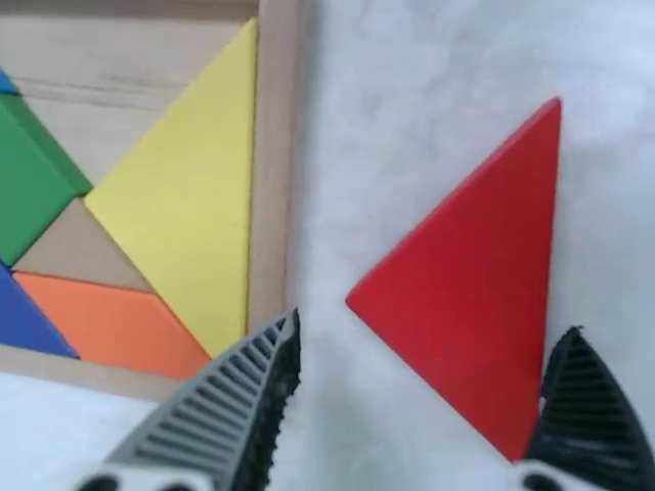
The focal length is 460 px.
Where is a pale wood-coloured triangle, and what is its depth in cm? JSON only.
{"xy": [87, 247], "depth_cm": 14.2}
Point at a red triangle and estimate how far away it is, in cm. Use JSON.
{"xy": [481, 277], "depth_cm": 12.1}
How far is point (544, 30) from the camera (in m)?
0.107
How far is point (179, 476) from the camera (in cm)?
7.4
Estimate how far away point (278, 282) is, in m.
0.136
